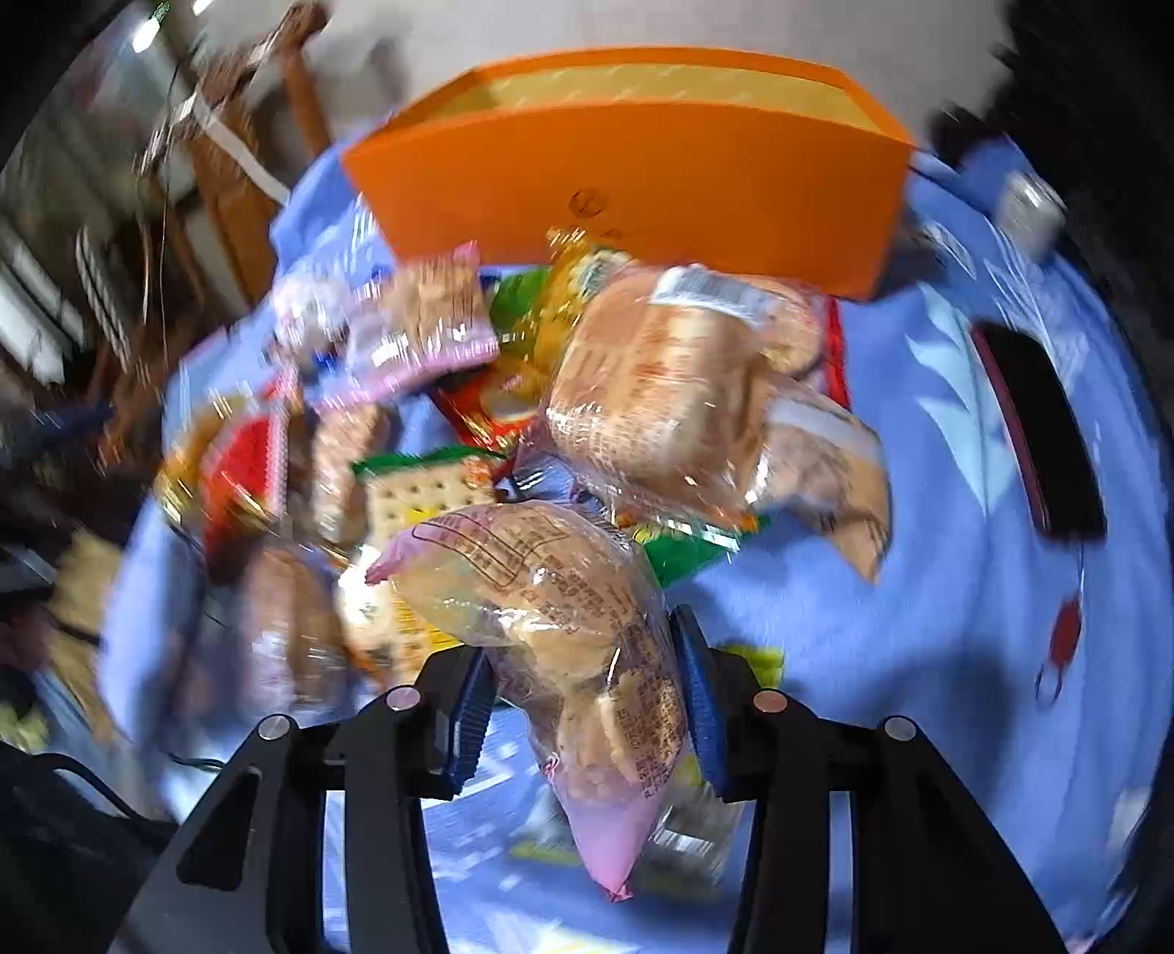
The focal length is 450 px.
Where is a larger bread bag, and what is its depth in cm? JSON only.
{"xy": [683, 390], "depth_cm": 12.5}
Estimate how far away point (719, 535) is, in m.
0.150
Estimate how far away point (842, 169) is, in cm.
15.2
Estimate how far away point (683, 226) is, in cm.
21.8
